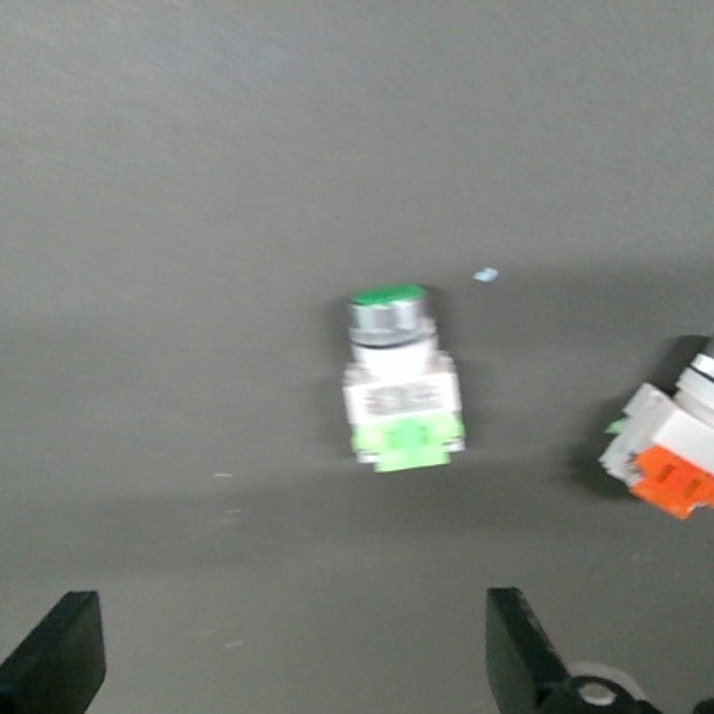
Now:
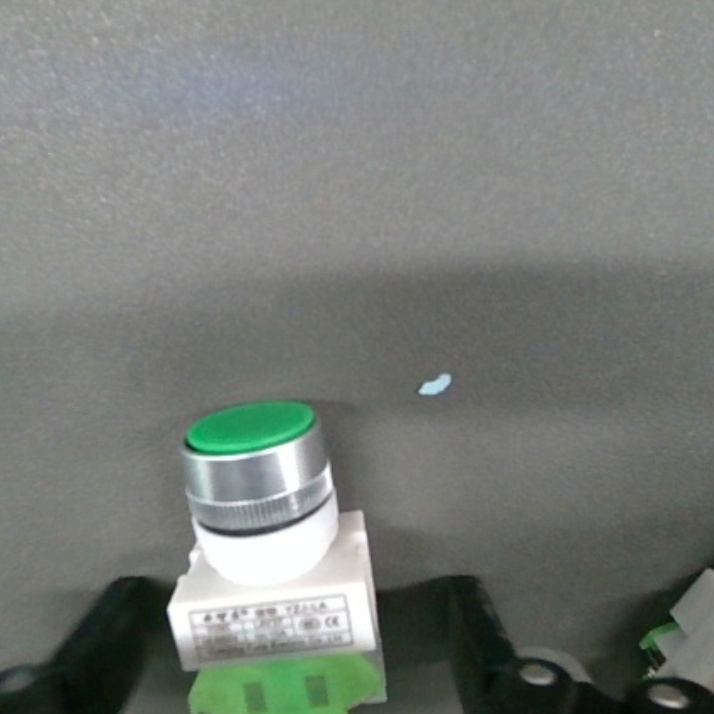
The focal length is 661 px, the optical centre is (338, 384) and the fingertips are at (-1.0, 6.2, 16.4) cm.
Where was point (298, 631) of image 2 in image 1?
[415, 400]
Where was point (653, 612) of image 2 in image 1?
[612, 411]
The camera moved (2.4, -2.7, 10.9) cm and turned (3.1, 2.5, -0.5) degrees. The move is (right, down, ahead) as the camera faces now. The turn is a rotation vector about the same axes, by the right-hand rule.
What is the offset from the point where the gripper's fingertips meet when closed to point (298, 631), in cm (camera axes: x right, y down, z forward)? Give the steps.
Same point in image 1: (415, 400)
Lens distortion: small
Without the rotation = (415, 400) rotated by (-3.1, -2.5, 0.5) degrees = (386, 436)
Disparity in y = 436 - 631 = -195 px
Pixels from centre = 436 - 384 = 52 px
Depth = (focal length · move down - pixels from centre · move ahead) / disparity = (661 · (-2.7) - 52 · 10.9) / (-195) = (-1784.7 - 566.8) / (-195) = -2351.5 / (-195) = 12.1 cm
Right of the camera = (x - centre x) · depth / focal length = (298 - 338) · 12.1 / 661 = -0.7 cm
Down from the camera = (y - centre y) · depth / focal length = (631 - 384) · 12.1 / 661 = 4.5 cm
Offset = (right, down, depth) - fingertips = (-0.7, 4.5, 12.1) - (-1.0, 6.2, 16.4) = (0.3, -1.7, -4.3) cm
Would the fingertips close on that exact spot? no
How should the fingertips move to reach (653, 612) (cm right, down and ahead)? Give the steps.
Same point in image 1: (612, 411)
Lens distortion: small
Without the rotation = (612, 411) rotated by (-3.1, -2.5, 0.5) degrees = (579, 448)
Disparity in y = 448 - 612 = -164 px
Pixels from centre = 448 - 384 = 64 px
Depth = (focal length · move down - pixels from centre · move ahead) / disparity = (661 · (-2.7) - 64 · 10.9) / (-164) = (-1784.7 - 697.6) / (-164) = -2482.3 / (-164) = 15.1 cm
Right of the camera = (x - centre x) · depth / focal length = (653 - 338) · 15.1 / 661 = 7.2 cm
Down from the camera = (y - centre y) · depth / focal length = (612 - 384) · 15.1 / 661 = 5.2 cm
Offset = (right, down, depth) - fingertips = (7.2, 5.2, 15.1) - (-1.0, 6.2, 16.4) = (8.2, -1.0, -1.3) cm
Would the fingertips close on that exact spot? no
